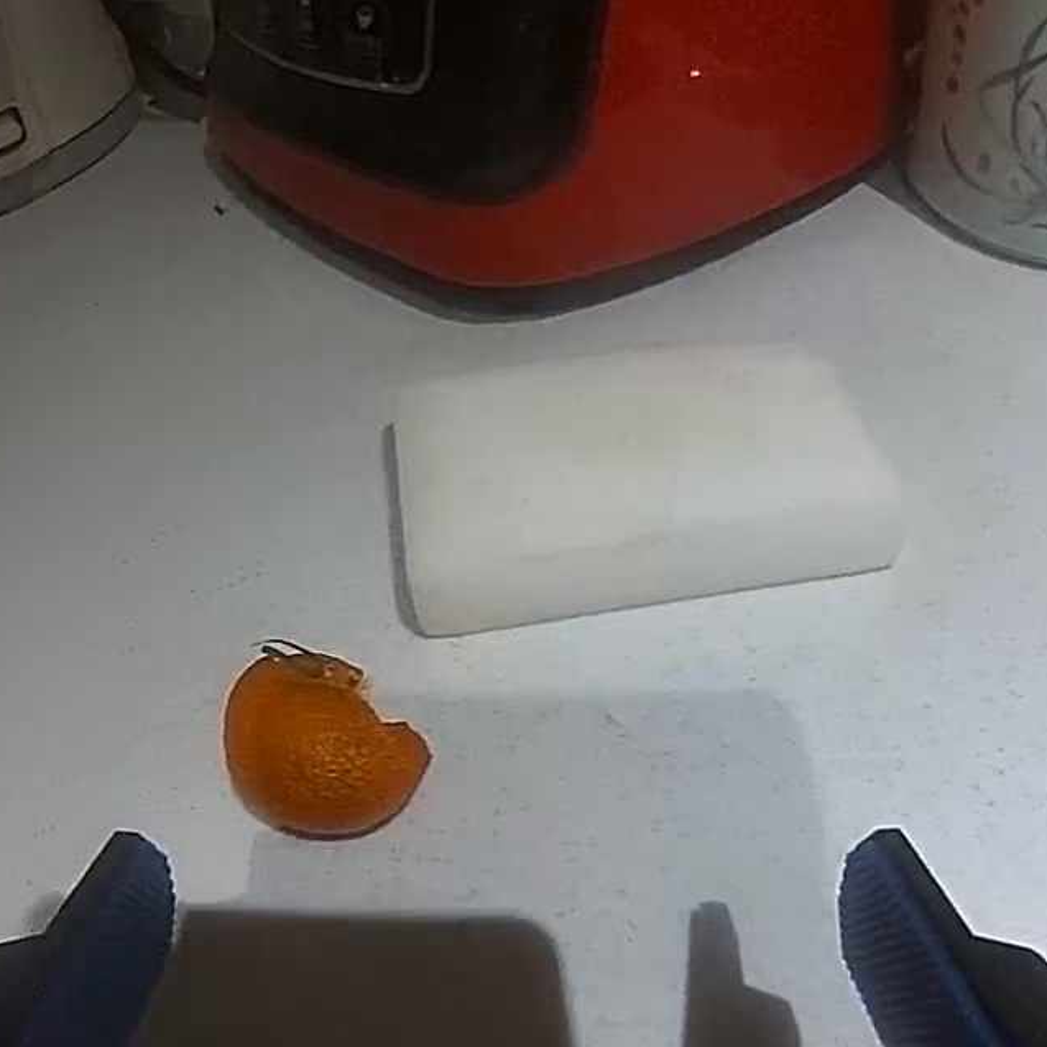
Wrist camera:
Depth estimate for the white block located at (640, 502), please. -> 197 mm
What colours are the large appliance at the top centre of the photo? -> Red and black
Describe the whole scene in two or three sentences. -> Two dark blue gripper fingers reach in from the bottom corners over a pale surface, casting shadows on it. An orange fruit or piece of peel with a torn edge lies on the left, near a white rectangular block with rounded edges. Behind them stand a large appliance and parts of other containers or appliances.
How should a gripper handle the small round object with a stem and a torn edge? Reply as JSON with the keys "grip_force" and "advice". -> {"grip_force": "gentle", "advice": "Close the jaws slowly around its sides and avoid squeezing the torn edge, as it could crush or tear further."}
